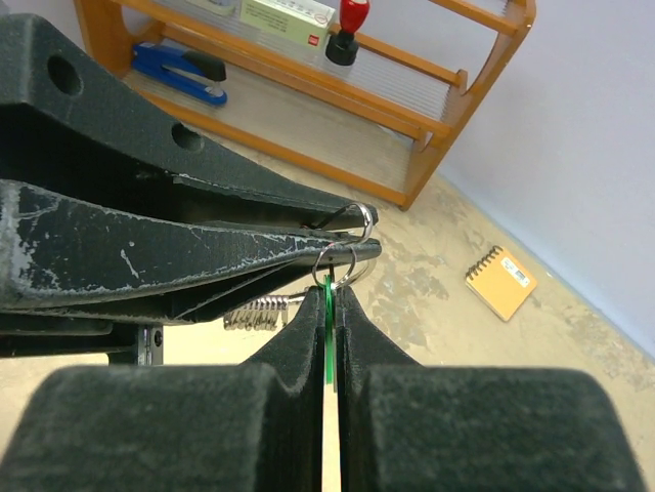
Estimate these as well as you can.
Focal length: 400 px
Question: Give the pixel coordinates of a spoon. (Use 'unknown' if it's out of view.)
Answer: unknown

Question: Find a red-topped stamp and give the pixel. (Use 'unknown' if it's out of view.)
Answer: (x=351, y=22)

